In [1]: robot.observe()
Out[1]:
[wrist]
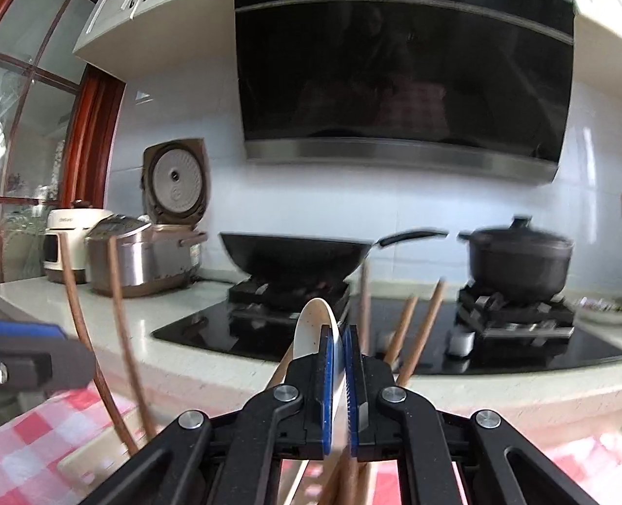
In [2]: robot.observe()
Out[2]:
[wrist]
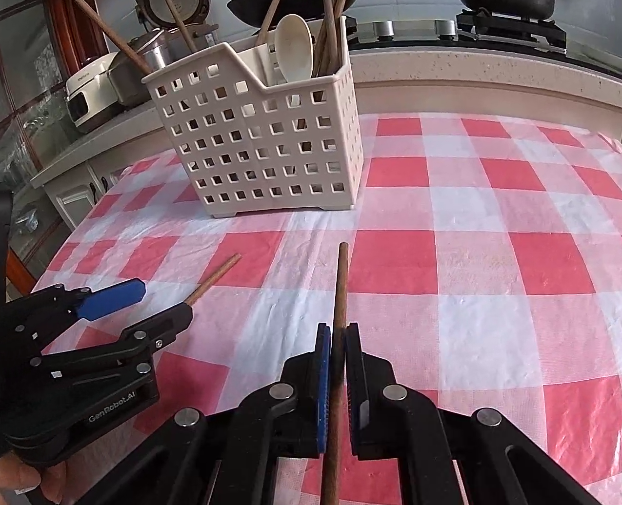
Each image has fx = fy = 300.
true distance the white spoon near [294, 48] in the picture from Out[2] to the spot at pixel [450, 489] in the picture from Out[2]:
10 in.
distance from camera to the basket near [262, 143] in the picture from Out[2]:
8 in.
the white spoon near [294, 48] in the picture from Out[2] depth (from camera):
7 in.
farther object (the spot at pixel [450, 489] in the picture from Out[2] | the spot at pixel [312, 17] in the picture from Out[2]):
The spot at pixel [312, 17] in the picture from Out[2].
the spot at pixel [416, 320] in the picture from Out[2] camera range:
6 in.
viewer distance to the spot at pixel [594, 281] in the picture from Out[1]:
27 in.
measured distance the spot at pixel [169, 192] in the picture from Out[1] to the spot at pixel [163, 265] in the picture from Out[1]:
12 in.
